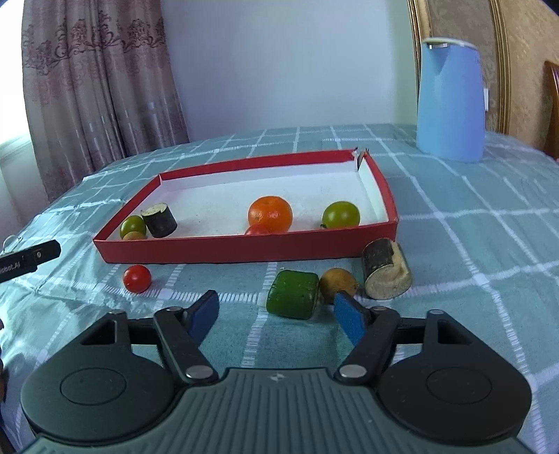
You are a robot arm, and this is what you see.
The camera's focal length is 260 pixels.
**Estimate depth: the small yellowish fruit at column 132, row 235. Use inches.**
9.8 inches.

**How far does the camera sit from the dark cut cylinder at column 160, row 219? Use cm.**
27.6 centimetres.

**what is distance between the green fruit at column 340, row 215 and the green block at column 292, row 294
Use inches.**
3.7 inches.

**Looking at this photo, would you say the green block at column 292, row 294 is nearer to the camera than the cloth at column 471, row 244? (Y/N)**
Y.

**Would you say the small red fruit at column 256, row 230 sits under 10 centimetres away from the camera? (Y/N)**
N.

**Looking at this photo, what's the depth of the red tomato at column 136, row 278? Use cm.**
20.7 centimetres.

